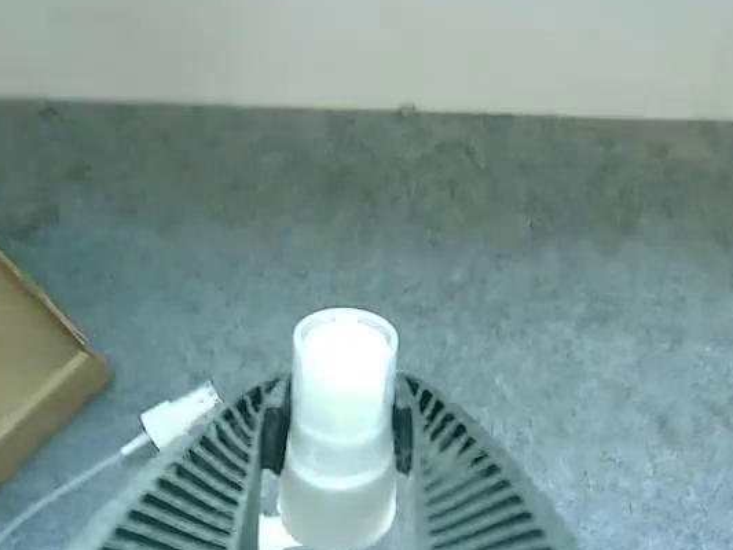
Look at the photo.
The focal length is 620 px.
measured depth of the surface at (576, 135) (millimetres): 438
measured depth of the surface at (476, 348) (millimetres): 375
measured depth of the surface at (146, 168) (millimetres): 435
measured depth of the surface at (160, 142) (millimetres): 444
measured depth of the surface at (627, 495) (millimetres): 338
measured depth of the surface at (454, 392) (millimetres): 364
